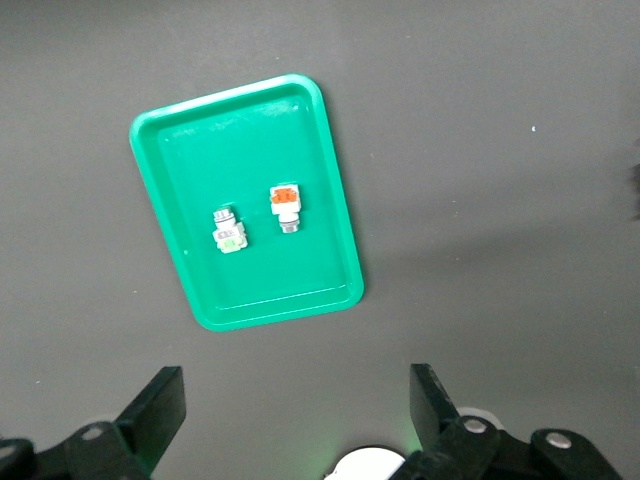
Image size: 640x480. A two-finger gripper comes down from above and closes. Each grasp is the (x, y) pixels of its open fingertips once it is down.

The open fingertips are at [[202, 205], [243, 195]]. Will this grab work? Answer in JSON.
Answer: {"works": false, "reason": "slips"}

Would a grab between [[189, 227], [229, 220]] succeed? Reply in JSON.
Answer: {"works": false, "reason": "finger_hits_object"}

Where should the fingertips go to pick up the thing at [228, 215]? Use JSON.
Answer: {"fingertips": [[213, 228], [248, 222]]}

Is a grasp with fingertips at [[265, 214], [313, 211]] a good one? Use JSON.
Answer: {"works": true}

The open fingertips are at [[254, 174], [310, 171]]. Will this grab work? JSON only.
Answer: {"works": false, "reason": "misses"}

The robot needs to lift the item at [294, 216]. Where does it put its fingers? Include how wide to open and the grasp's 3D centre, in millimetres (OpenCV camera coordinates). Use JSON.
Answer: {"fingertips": [[268, 209], [308, 205]], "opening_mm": 57, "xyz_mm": [-49, -52, 551]}

